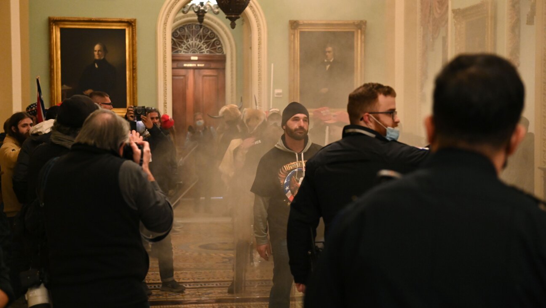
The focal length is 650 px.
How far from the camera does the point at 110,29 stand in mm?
11406

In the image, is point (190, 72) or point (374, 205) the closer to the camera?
point (374, 205)

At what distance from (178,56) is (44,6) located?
522 cm

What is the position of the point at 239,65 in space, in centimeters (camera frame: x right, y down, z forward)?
(-85, -220, 1625)

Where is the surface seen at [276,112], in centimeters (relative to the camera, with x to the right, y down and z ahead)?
(4, -48, 759)

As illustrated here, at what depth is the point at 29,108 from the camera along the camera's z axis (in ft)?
21.9

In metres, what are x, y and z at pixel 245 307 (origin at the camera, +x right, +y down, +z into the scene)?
(-0.22, 1.22, 5.16)

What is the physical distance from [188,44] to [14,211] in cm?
1179

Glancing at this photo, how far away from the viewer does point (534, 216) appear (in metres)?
1.15

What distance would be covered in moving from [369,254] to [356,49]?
35.1 ft

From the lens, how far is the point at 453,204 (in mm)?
1157

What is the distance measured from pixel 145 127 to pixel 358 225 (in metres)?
4.95

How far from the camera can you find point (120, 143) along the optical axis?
282cm

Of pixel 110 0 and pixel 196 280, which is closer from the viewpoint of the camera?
pixel 196 280

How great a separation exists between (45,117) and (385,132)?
152 inches

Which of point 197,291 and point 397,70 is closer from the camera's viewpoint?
point 197,291

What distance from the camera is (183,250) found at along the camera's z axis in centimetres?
752

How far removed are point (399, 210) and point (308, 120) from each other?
3247mm

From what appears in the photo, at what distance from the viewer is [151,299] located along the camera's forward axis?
5461 mm

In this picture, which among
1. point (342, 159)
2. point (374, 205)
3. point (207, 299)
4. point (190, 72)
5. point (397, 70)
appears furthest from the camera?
point (190, 72)

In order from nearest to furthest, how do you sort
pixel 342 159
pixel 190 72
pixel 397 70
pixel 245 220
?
pixel 342 159 → pixel 245 220 → pixel 397 70 → pixel 190 72

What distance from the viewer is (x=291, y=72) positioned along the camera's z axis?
11.6 metres

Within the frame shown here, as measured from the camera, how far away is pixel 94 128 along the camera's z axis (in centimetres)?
276
